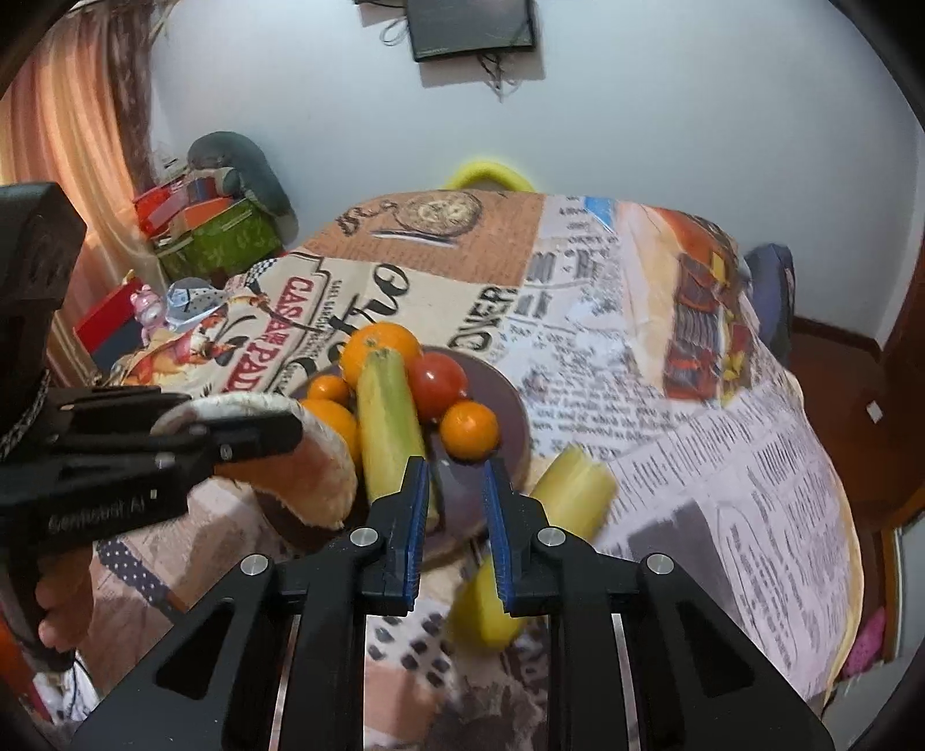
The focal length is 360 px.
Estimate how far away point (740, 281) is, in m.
0.351
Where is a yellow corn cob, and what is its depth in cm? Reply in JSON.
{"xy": [390, 428], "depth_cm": 19.1}
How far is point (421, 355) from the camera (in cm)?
24.5
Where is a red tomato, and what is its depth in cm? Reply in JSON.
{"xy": [438, 382], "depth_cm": 23.2}
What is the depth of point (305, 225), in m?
1.423
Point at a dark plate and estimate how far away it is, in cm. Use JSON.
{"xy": [457, 480], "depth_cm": 21.2}
